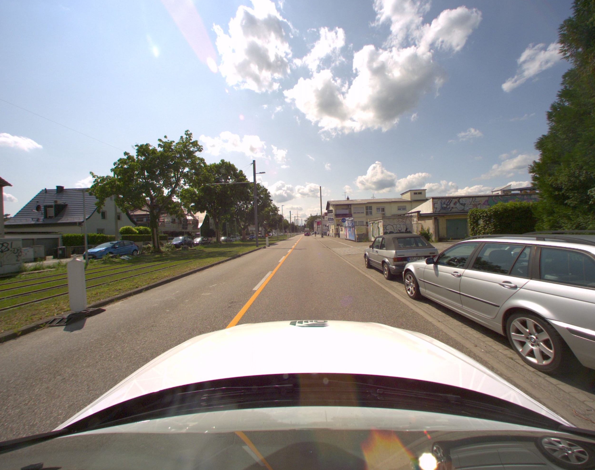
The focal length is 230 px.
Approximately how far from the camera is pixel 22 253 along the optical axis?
38.8 feet

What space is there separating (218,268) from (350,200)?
4607 cm

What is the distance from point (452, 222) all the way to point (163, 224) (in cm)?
4792

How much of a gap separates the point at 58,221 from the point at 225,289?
3763cm

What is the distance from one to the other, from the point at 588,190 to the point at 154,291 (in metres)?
13.3

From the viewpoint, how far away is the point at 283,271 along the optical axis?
29.9 ft

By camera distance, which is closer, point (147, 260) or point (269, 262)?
point (269, 262)

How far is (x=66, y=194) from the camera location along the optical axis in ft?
113

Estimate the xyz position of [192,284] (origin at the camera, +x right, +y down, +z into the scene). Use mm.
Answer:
(-3483, 1610, 7837)

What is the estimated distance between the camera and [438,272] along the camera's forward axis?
13.7ft

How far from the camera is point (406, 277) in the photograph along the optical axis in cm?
543

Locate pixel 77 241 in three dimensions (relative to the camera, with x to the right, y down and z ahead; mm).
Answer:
(-25577, 748, 27983)

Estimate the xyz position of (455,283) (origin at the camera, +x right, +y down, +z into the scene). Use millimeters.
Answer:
(2579, 784, 3686)

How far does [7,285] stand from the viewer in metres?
9.89

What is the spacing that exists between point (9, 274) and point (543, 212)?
2312cm

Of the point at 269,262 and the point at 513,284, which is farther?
the point at 269,262

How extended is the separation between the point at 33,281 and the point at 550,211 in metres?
21.0

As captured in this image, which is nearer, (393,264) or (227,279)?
(393,264)

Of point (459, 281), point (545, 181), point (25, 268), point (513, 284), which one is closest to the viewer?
point (513, 284)

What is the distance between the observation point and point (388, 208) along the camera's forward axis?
51271 millimetres

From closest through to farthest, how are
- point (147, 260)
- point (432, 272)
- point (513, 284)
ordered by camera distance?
1. point (513, 284)
2. point (432, 272)
3. point (147, 260)

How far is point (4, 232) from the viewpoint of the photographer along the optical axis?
69.1 ft

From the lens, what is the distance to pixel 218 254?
18.5 metres
